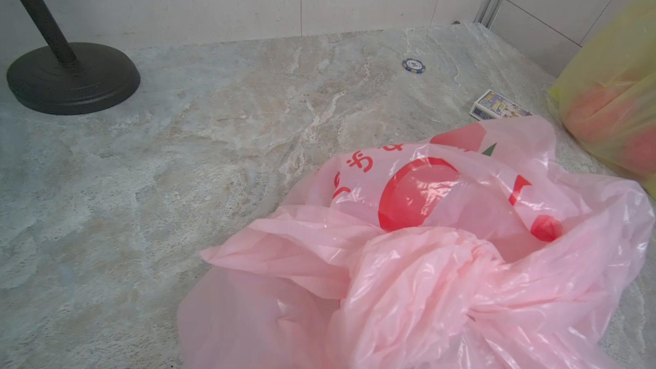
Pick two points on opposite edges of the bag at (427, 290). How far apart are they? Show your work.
Physical span: about 26.1 cm
Endpoints: (192, 290), (622, 290)
Apparent span = 622 - 192 = 430 px
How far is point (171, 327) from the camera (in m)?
0.197
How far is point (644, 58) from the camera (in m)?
0.346
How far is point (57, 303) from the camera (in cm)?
19.2
